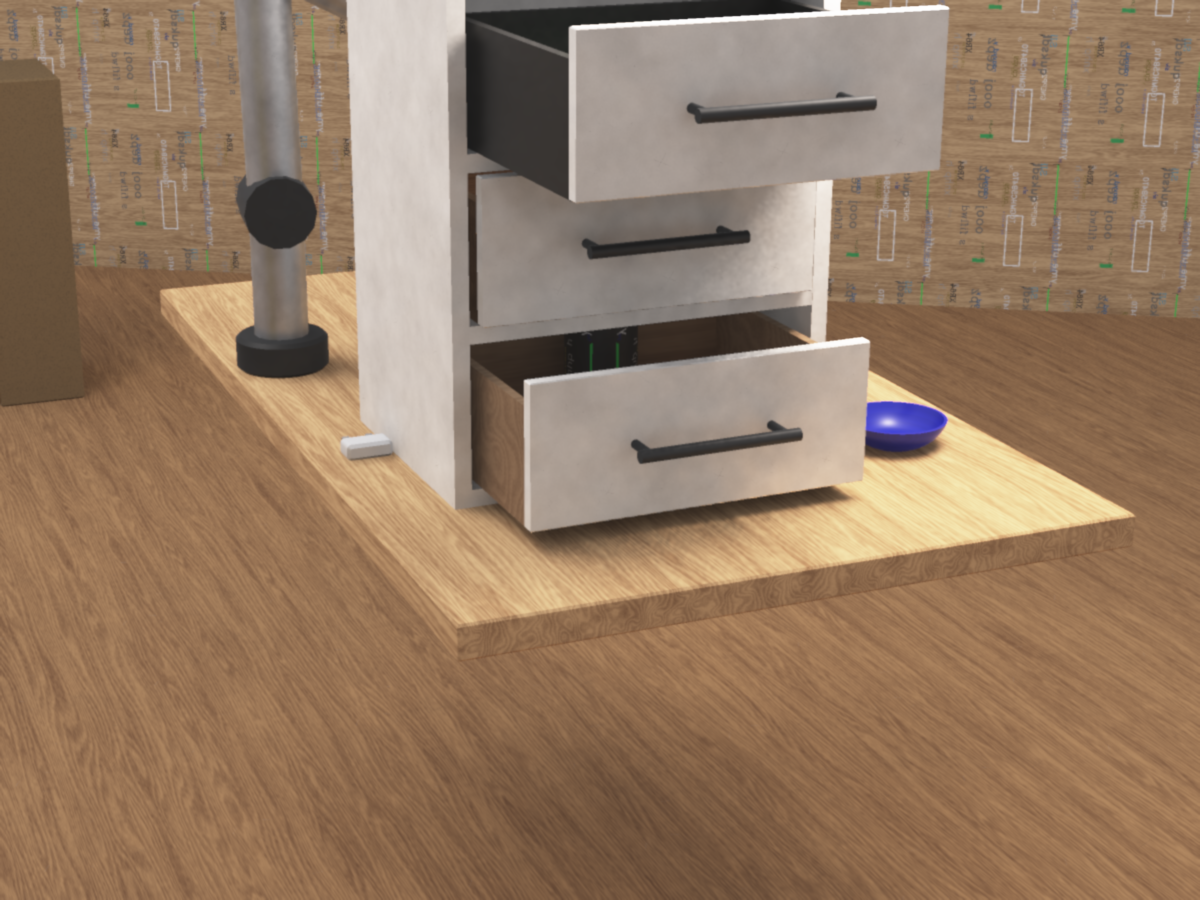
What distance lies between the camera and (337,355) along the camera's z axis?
85.65 inches

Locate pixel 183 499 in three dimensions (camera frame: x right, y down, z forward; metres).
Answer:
(-0.702, 0.083, 3.564)

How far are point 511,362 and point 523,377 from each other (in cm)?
1.9

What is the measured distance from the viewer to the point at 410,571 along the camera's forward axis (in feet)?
5.362

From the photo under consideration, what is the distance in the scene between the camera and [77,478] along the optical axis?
3.658m

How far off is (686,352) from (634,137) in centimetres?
49.5

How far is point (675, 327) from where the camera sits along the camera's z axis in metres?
1.962

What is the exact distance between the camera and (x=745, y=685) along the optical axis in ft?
9.511

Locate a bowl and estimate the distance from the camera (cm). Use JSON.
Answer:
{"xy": [902, 425], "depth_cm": 194.9}

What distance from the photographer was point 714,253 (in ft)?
5.813

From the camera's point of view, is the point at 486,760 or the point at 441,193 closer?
the point at 441,193

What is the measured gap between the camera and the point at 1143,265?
4.655m

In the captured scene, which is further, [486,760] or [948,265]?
[948,265]

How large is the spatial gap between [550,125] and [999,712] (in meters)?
1.534

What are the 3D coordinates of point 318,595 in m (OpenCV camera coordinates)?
(-0.424, 0.219, 3.183)

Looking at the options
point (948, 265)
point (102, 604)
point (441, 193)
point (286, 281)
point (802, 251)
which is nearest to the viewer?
point (441, 193)

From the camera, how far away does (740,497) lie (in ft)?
5.703

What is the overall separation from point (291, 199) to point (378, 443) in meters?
0.311
